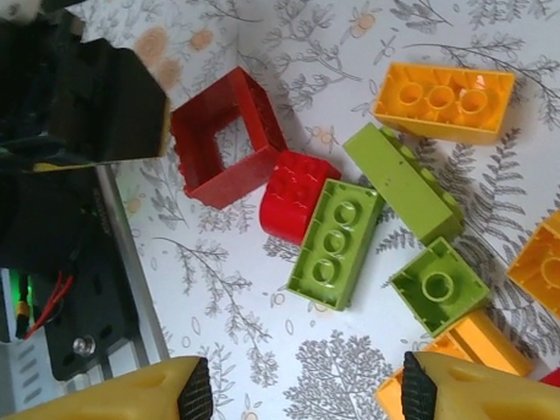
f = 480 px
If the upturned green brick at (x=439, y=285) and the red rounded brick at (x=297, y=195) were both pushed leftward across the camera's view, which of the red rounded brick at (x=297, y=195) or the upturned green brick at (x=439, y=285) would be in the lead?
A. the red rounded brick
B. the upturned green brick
A
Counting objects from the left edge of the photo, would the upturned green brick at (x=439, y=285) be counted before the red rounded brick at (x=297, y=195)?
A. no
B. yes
A
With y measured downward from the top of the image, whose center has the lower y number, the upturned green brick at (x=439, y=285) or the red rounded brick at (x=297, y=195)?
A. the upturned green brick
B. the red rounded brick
B
